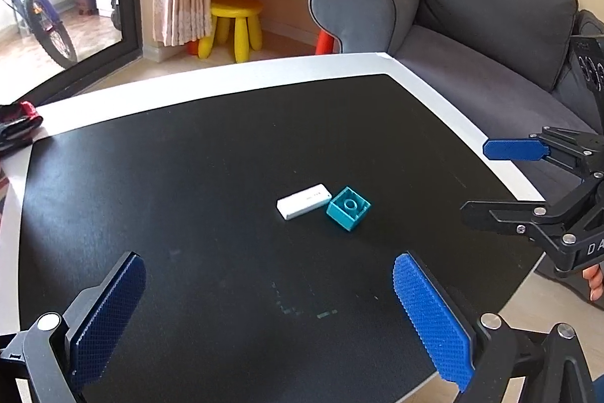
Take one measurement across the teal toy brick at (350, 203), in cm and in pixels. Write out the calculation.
Actual size ≈ 3.9 cm
Endpoints: (336, 222), (359, 193)
Size in pixels = √((359 − 336)² + (222 − 193)²) = 37 px
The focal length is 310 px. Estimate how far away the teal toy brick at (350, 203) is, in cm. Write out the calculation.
Distance = focal length × actual size / size in pixels = 310 × 3.9 / 37 = 32.7 cm
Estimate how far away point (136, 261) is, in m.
0.10
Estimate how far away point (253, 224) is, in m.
0.30
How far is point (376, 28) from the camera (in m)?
0.64
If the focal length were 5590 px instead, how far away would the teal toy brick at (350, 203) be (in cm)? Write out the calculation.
Distance = focal length × actual size / size in pixels = 5590 × 3.9 / 37 = 589.2 cm
